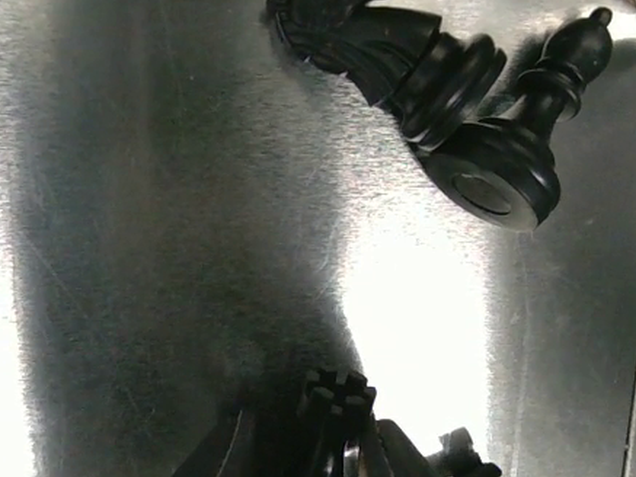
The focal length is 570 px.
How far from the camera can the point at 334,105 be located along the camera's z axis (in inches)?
3.56

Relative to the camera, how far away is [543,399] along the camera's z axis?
0.356ft

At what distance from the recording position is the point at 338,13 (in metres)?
0.08

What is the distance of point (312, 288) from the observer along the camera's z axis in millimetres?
95

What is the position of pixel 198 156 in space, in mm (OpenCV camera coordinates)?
(-18, -13, 87)

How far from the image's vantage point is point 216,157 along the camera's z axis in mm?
88

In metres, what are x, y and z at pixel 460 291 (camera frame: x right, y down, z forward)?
(0.025, 0.009, 0.101)

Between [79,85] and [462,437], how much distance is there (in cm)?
8.8

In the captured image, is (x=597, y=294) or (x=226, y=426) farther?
(x=597, y=294)

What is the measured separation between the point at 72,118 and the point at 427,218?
58 millimetres

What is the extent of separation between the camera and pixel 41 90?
0.08 m

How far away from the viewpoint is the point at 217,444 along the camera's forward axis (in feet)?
0.25

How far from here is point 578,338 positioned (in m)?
0.11

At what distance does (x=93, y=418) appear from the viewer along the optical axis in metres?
0.09

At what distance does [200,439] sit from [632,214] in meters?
0.09

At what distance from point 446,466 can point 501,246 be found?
42 millimetres

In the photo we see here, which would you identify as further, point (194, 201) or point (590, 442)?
point (590, 442)

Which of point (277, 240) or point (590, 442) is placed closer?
point (277, 240)

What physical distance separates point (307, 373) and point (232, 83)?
0.160ft

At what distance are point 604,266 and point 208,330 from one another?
0.07 m

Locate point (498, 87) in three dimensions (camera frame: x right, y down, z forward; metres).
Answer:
(0.030, -0.025, 0.095)
